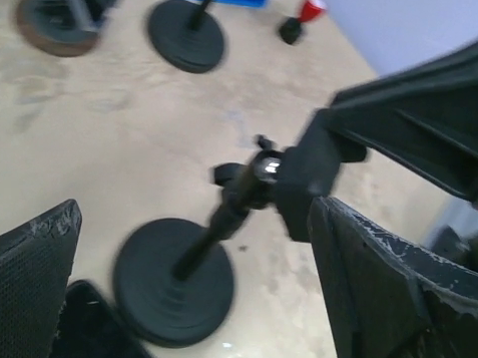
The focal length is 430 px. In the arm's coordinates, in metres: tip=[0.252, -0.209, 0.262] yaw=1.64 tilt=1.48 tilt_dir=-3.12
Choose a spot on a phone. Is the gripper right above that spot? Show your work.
Phone: at (93, 347)
Spot straight below the gripper: (60, 340)
Error right in the picture ≈ 0.025 m
Error up in the picture ≈ -0.005 m
Picture right, in the arm's axes = (cos(yaw), sin(yaw)) = (cos(1.64), sin(1.64)) = (-0.069, 0.998)
Picture up, in the arm's axes = (-sin(yaw), cos(yaw)) = (-0.998, -0.069)
Move = error right × picture right + error up × picture up = 0.025 × (-0.069, 0.998) + (-0.005) × (-0.998, -0.069) = (0.003, 0.025) m
Target = tip + move = (0.252, -0.209) + (0.003, 0.025) = (0.255, -0.184) m
Distance to move = √(0.003² + 0.025²) = 0.025 m
Lined up (within 0.02 m)? 0.025 ≥ 0.02, so no
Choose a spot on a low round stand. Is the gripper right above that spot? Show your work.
Low round stand: at (43, 18)
Spot straight below the gripper: (60, 340)
Error right in the picture ≈ -0.089 m
Error up in the picture ≈ 0.298 m
Picture right, in the arm's axes = (cos(yaw), sin(yaw)) = (cos(1.64), sin(1.64)) = (-0.069, 0.998)
Picture up, in the arm's axes = (-sin(yaw), cos(yaw)) = (-0.998, -0.069)
Move = error right × picture right + error up × picture up = -0.089 × (-0.069, 0.998) + 0.298 × (-0.998, -0.069) = (-0.291, -0.109) m
Target = tip + move = (0.252, -0.209) + (-0.291, -0.109) = (-0.039, -0.318) m
Distance to move = √((-0.291)² + (-0.109)²) = 0.311 m
Lined up (within 0.02 m)? 0.311 ≥ 0.02, so no
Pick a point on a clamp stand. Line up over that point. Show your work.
Clamp stand: at (185, 31)
Spot straight below the gripper: (60, 340)
Error right in the picture ≈ 0.068 m
Error up in the picture ≈ 0.355 m
Picture right, in the arm's axes = (cos(yaw), sin(yaw)) = (cos(1.64), sin(1.64)) = (-0.069, 0.998)
Picture up, in the arm's axes = (-sin(yaw), cos(yaw)) = (-0.998, -0.069)
Move = error right × picture right + error up × picture up = 0.068 × (-0.069, 0.998) + 0.355 × (-0.998, -0.069) = (-0.359, 0.043) m
Target = tip + move = (0.252, -0.209) + (-0.359, 0.043) = (-0.107, -0.166) m
Distance to move = √((-0.359)² + 0.043²) = 0.362 m
Lined up before moving (within 0.02 m)? 0.362 ≥ 0.02, so no
